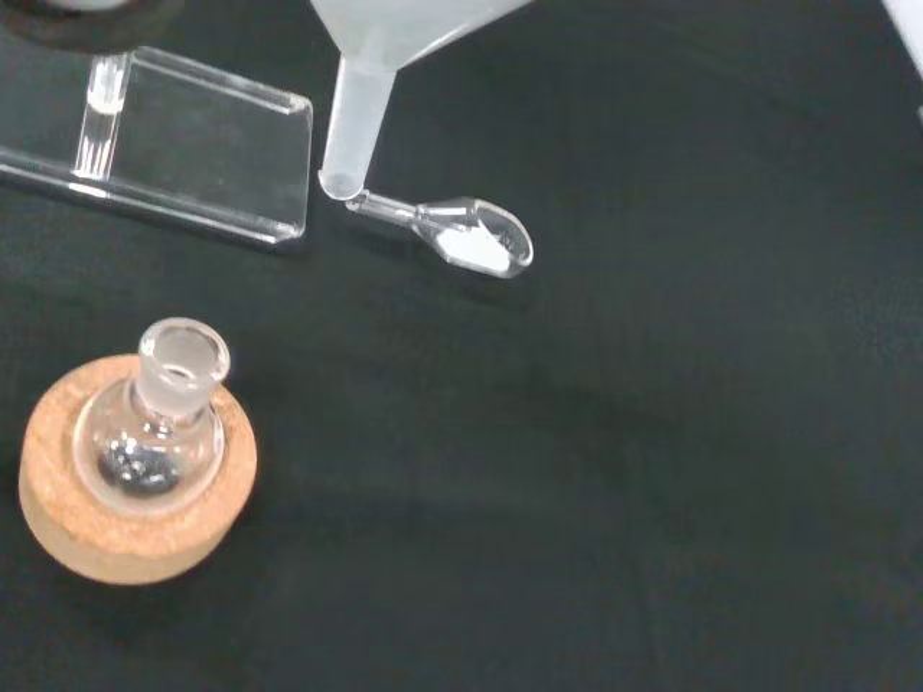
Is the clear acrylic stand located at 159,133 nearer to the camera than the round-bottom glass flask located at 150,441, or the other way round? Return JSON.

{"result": "round-bottom glass flask"}

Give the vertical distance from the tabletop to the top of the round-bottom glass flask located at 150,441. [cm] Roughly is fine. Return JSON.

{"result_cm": 9}

